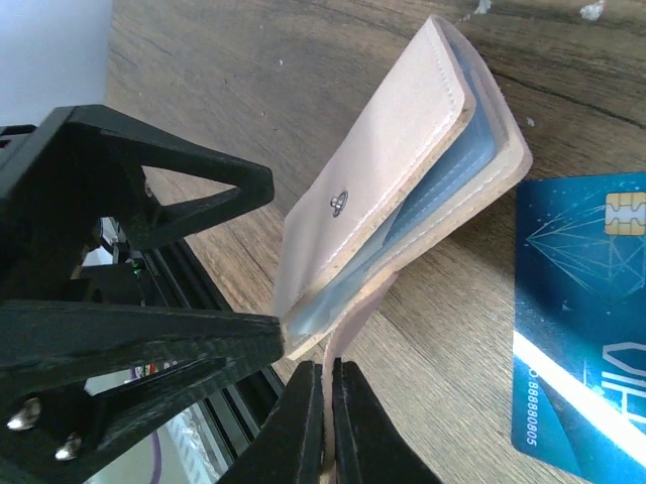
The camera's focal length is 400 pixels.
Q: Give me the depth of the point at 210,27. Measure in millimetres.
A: The range from the camera to the point at 210,27 is 264 millimetres.
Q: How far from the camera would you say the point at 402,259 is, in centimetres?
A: From the viewpoint of this photo, the point at 402,259 is 10.0 centimetres away.
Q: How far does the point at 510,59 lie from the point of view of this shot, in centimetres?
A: The point at 510,59 sits 12.0 centimetres from the camera.
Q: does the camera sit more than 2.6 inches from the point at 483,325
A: yes
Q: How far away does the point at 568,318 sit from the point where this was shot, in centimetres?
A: The depth of the point at 568,318 is 11.2 centimetres.
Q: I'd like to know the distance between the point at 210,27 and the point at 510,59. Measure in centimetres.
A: Straight-line distance, the point at 210,27 to the point at 510,59: 21.5 centimetres.
